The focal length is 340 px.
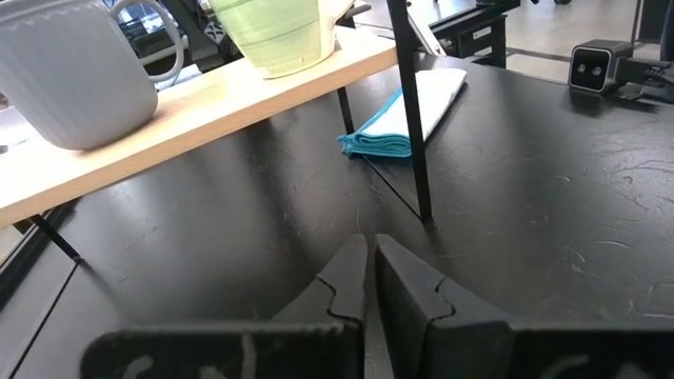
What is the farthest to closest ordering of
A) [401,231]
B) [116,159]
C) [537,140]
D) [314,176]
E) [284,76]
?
1. [314,176]
2. [537,140]
3. [401,231]
4. [284,76]
5. [116,159]

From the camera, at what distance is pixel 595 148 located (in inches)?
11.91

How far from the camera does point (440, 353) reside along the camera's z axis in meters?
0.06

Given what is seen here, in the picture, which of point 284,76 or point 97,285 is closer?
point 284,76

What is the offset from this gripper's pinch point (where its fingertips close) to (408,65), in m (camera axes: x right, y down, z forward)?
(0.034, -0.102, 0.113)

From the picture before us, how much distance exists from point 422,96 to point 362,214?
0.22 m

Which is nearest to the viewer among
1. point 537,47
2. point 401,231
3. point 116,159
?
point 116,159

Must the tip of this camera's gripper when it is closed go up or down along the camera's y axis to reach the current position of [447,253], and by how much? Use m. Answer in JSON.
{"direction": "down", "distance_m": 0.027}

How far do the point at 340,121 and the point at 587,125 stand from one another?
31.3cm

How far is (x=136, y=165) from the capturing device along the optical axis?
8.31 inches

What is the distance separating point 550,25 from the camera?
9.355 ft

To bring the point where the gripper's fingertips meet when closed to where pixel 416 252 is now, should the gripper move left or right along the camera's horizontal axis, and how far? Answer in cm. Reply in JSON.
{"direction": "right", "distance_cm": 5.1}

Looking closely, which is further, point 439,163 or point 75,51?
point 439,163

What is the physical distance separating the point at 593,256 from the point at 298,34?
9.57 inches

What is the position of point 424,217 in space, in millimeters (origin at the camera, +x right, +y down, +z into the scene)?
(74, 21, 297)

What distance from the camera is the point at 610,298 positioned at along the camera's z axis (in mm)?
198

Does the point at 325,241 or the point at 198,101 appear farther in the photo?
the point at 325,241

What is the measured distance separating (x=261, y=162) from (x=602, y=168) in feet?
1.29

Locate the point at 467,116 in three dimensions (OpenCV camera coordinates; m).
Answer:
(0.156, -0.094, 0.418)

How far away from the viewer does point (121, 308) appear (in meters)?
0.33

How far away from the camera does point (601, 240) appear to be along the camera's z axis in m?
0.23

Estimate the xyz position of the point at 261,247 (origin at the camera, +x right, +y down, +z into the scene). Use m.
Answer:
(-0.077, 0.054, 0.337)

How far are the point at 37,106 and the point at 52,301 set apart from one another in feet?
0.87

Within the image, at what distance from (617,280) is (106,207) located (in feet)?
2.06

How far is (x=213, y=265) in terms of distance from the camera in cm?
33.7

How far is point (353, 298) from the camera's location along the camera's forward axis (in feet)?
0.21

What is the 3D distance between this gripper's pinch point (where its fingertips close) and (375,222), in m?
0.20
